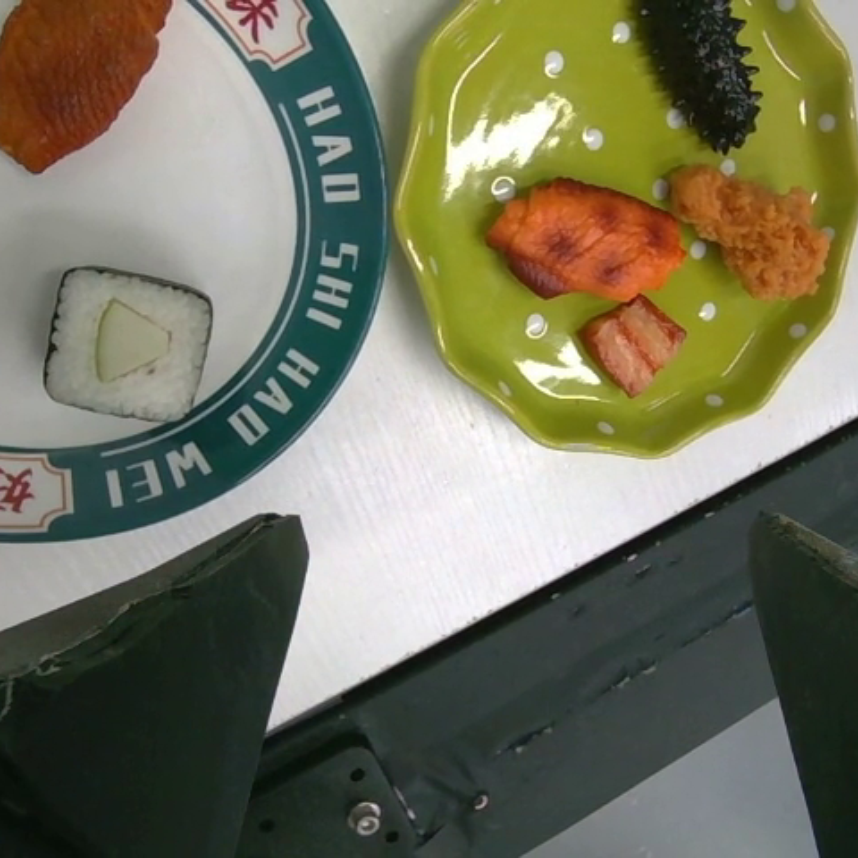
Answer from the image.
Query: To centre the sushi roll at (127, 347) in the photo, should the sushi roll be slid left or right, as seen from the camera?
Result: right
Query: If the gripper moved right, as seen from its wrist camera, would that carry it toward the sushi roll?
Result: no
